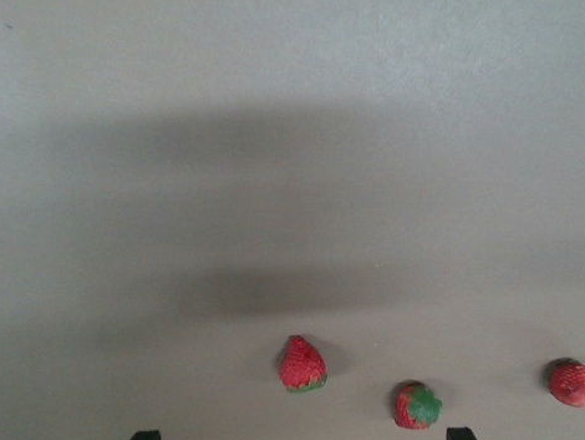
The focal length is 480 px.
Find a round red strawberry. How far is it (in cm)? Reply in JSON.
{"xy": [574, 382], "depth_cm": 32.5}
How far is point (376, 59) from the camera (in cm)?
27.9
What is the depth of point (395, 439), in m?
0.37
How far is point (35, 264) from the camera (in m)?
0.32
